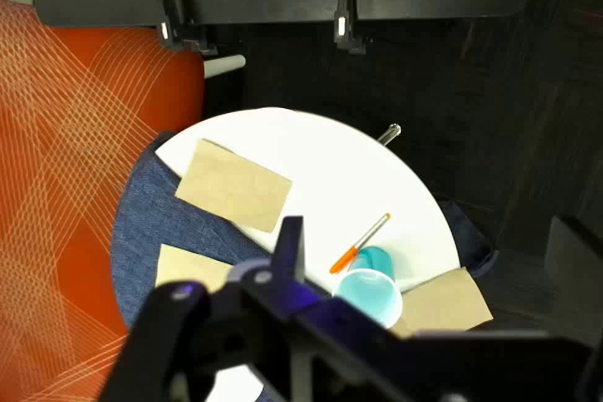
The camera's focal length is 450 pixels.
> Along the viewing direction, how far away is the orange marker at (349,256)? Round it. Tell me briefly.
73 cm from the camera.
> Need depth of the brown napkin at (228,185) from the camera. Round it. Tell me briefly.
Somewhere near 72 cm.
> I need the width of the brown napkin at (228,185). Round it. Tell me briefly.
It measures about 10 cm.
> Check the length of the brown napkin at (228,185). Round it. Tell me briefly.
16 cm.
